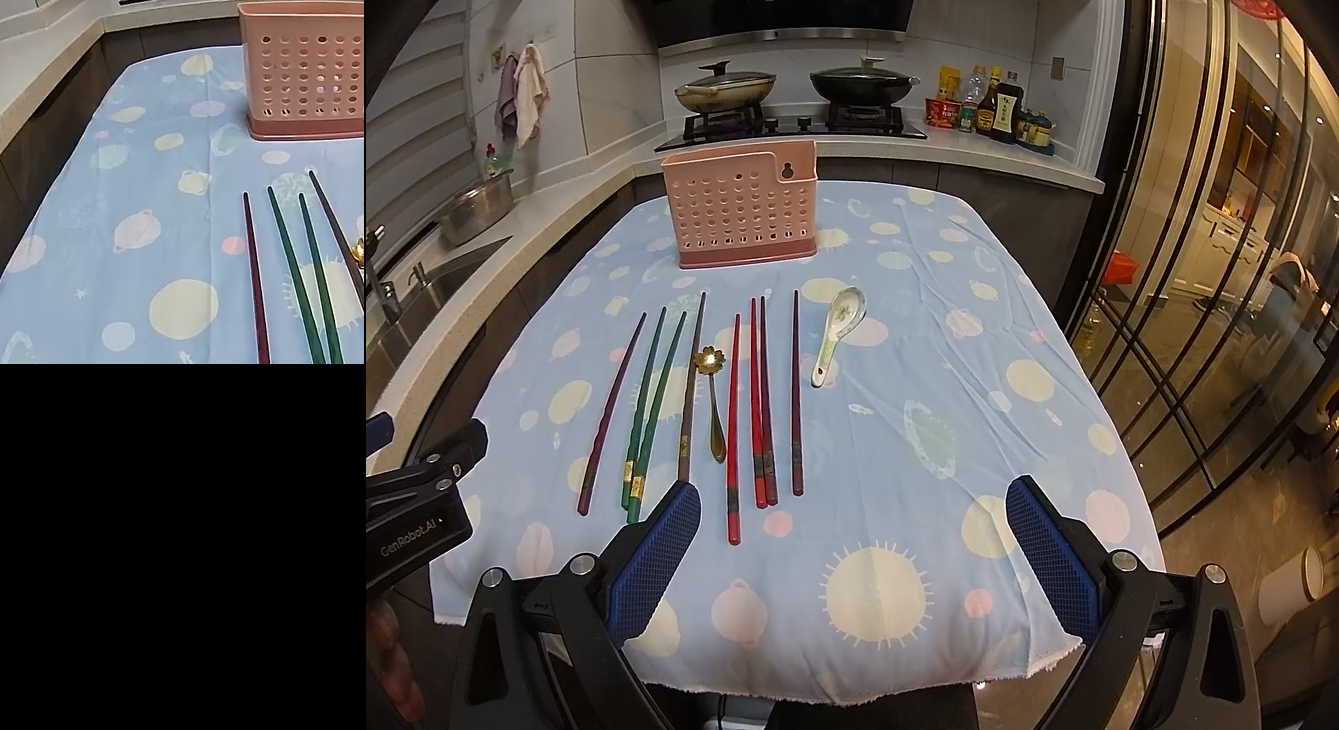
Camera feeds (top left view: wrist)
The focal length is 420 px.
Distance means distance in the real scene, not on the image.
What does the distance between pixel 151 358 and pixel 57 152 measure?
48.9 cm

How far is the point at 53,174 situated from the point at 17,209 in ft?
0.400

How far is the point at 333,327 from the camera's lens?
25.4 cm

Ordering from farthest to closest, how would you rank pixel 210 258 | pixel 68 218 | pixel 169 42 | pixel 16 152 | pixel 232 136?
pixel 169 42 > pixel 16 152 > pixel 232 136 > pixel 68 218 > pixel 210 258

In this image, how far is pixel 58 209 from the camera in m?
0.410

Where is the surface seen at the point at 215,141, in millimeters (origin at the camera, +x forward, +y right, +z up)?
(465, 38, 46)

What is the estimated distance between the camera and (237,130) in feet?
1.572

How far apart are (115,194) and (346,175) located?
0.754ft

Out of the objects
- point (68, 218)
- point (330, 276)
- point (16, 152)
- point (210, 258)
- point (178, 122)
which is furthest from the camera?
point (16, 152)

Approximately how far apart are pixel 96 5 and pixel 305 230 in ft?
3.017

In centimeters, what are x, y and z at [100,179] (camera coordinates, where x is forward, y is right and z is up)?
(43.8, -8.6, 0.3)

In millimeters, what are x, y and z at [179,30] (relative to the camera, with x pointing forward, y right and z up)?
(897, -6, 344)

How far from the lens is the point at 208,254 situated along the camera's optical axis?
330 millimetres

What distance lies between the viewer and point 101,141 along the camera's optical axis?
507 millimetres

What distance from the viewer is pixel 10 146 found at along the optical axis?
54.5cm

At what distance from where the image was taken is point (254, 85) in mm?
428

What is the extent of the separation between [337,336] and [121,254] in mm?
186

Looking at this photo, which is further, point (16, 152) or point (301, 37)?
point (16, 152)

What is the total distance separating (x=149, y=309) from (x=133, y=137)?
258 millimetres

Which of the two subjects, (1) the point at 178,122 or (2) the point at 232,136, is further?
(1) the point at 178,122

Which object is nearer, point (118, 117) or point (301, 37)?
point (301, 37)

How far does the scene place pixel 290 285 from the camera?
29.3cm

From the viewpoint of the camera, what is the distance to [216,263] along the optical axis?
32.1 centimetres
